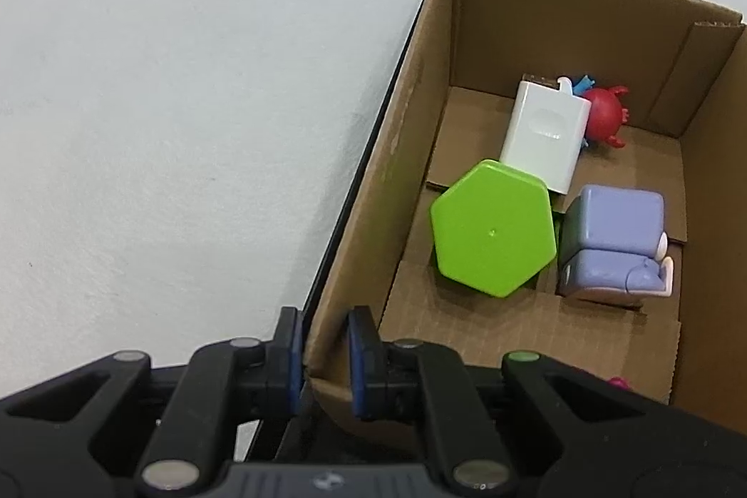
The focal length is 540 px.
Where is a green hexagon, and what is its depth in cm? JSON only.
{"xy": [492, 227], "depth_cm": 18.4}
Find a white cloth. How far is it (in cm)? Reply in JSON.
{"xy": [80, 124], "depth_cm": 32.1}
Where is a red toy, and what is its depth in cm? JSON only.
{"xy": [607, 114], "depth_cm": 22.7}
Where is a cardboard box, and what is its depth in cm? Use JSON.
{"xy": [500, 14], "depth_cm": 23.0}
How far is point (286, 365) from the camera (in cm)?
10.2
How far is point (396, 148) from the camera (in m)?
0.17
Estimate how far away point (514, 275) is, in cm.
18.3
